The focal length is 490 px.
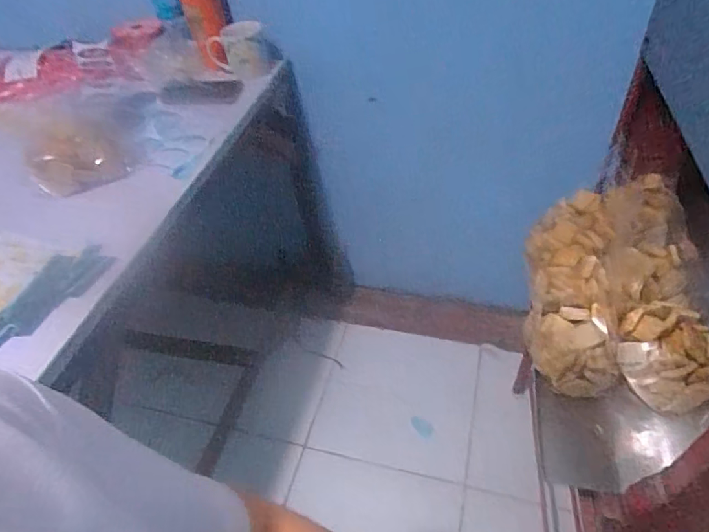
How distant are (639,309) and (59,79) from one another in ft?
4.32

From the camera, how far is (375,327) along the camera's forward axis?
152.0 centimetres

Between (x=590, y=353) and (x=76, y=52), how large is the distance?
1251 mm

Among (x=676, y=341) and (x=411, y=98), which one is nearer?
(x=676, y=341)

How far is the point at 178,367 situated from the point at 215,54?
0.75m

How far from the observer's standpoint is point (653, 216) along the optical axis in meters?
0.74

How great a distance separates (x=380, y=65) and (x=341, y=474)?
946 millimetres

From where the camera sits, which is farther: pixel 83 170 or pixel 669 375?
pixel 83 170

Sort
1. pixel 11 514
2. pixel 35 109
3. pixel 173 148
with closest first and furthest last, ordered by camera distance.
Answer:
pixel 11 514 → pixel 173 148 → pixel 35 109

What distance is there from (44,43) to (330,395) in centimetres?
120.4

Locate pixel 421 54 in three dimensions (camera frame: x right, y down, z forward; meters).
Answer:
(0.139, -0.438, 1.024)

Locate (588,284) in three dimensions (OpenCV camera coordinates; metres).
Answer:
(0.329, 0.026, 0.696)

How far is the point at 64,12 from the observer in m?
1.25

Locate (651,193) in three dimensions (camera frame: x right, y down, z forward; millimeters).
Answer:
(454, -111, 757)

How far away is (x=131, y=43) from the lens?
110.0 centimetres

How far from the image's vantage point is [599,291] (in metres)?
0.69

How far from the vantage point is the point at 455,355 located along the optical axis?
144.6cm

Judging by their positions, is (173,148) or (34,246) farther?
(173,148)

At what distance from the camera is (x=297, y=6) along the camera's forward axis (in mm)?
905

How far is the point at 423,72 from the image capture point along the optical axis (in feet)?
3.57

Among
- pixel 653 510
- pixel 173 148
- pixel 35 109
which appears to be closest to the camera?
pixel 653 510

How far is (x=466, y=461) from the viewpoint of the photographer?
1.22m

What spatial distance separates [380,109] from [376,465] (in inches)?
34.01
